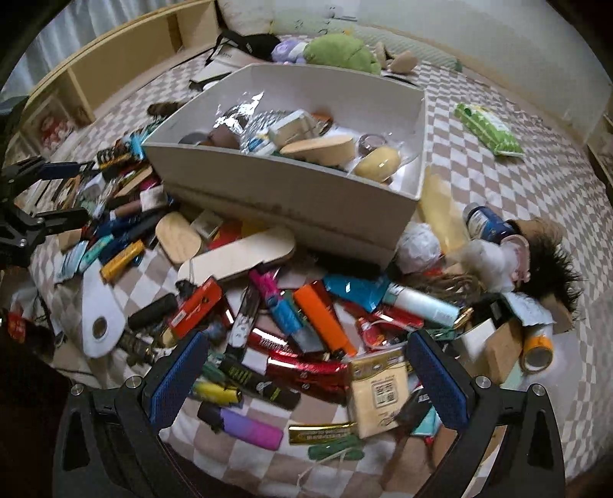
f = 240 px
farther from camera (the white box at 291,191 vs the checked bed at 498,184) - the checked bed
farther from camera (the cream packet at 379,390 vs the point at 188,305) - the point at 188,305
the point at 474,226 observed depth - 235 mm
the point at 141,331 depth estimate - 202 mm
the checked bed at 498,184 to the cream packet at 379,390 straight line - 405 mm
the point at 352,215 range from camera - 179 mm
